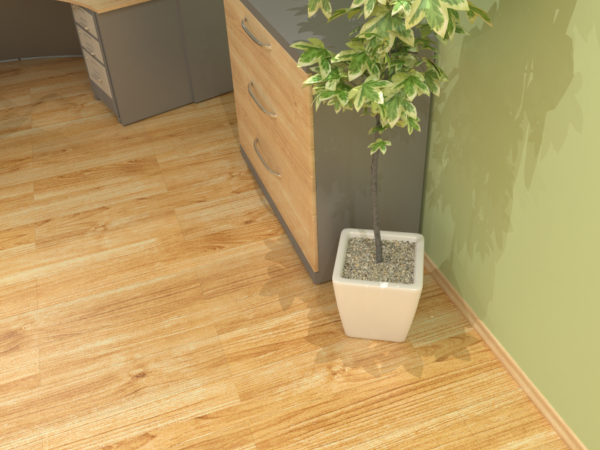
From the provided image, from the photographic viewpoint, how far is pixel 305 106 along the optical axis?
2.13m

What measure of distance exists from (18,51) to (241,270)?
9.98 feet

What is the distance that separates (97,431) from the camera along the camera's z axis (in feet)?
6.86

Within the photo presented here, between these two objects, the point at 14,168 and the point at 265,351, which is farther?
the point at 14,168

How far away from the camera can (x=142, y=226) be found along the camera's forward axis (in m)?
2.97

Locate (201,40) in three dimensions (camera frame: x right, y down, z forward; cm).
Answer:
(-59, -110, 374)

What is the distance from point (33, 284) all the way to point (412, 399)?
1639 mm

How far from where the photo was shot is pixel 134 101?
3.70 meters

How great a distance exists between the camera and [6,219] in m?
3.06

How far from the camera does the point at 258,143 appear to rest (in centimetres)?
295

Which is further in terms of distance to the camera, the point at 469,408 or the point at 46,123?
the point at 46,123

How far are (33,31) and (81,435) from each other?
346 cm

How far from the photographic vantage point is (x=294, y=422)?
2091mm

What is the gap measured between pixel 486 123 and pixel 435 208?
1.77 ft

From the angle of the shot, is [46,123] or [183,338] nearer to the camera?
[183,338]

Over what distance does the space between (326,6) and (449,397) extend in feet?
4.33

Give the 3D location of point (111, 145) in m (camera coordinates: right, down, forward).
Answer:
(-1.08, -0.46, 3.58)

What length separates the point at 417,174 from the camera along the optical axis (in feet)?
8.01

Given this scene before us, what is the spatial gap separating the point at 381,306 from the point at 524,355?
0.49 meters

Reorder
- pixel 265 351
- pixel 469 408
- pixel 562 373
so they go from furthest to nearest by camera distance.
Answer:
pixel 265 351
pixel 469 408
pixel 562 373

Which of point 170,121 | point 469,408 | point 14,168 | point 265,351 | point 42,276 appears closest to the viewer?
point 469,408

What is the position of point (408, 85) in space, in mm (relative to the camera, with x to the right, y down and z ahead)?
(282, -364, 1654)

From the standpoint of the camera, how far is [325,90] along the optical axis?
1.69 m
